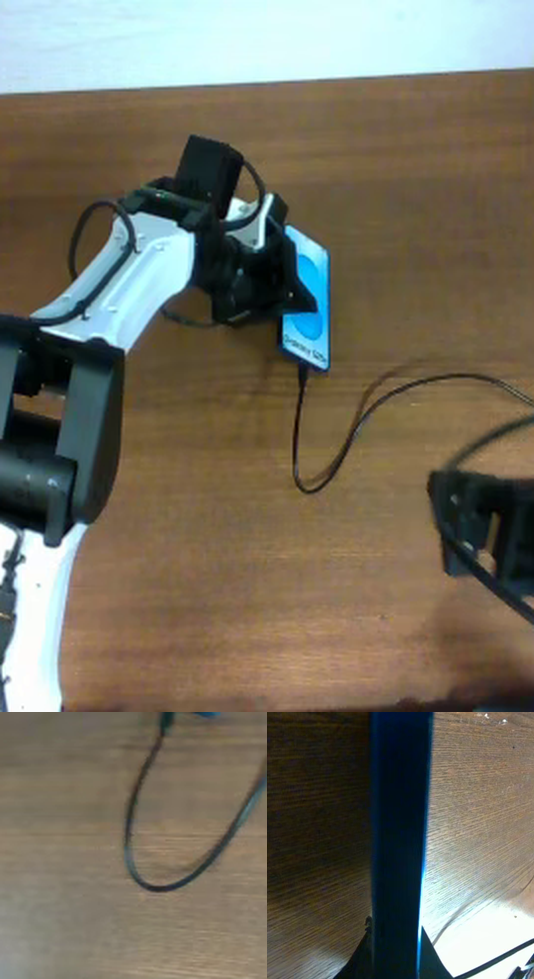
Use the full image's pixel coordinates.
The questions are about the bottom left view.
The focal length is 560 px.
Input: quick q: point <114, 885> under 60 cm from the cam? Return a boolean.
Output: true
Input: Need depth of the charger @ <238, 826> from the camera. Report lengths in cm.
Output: 40.2
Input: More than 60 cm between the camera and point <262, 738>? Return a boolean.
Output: false
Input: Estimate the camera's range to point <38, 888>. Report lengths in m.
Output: 0.463
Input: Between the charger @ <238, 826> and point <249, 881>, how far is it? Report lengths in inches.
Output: 1.6
